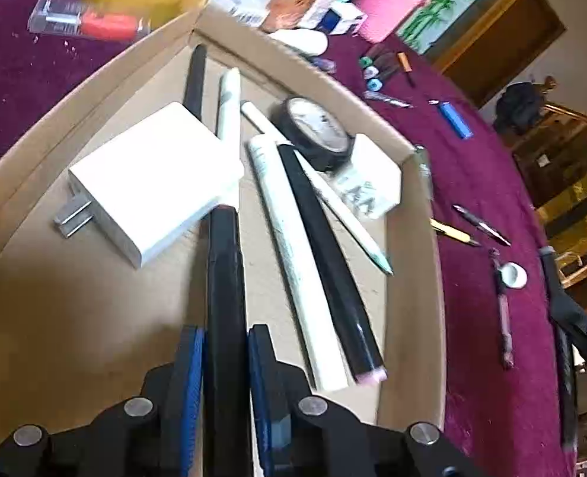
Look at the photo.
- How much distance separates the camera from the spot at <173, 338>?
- 13.4 cm.
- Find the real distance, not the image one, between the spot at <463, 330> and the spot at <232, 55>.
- 28.5 cm.
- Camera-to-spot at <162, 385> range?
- 8.1 cm.
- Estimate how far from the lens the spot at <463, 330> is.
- 27.8 cm.
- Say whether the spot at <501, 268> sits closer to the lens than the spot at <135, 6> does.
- No.
